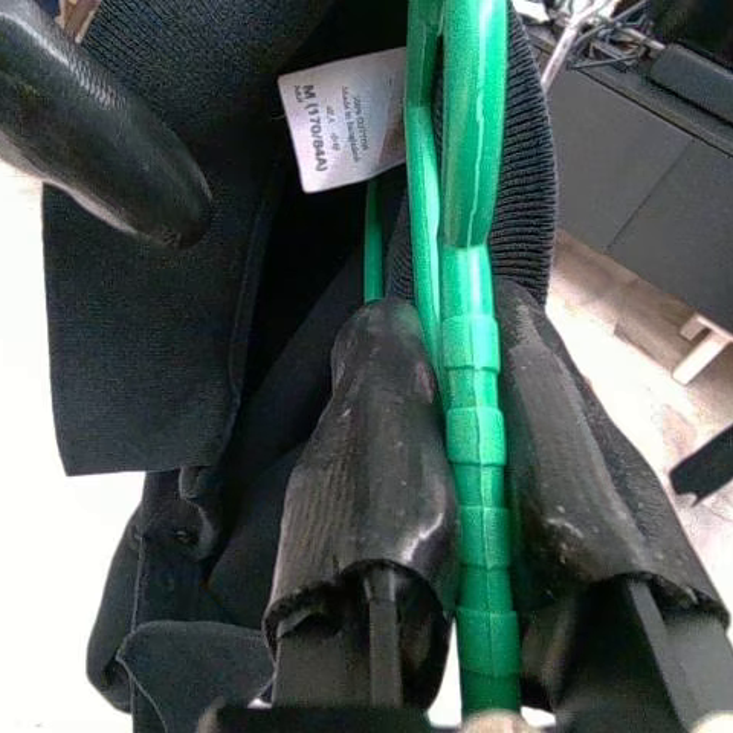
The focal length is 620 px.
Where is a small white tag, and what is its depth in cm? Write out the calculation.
Position in the image: (342, 119)
Opposite edges: (338, 60), (367, 180)
Span in the image = √((367 - 338)² + (180 - 60)²) = 123 px
Actual span ≈ 2.4 cm
Distance from the camera = focal length × actual span / span in the image = 620 × 2.4 / 123 = 12.1 cm
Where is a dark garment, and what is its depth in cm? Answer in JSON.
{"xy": [164, 319], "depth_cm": 15.6}
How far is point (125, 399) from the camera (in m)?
0.164
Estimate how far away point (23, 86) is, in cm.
8.6
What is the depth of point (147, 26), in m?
0.107
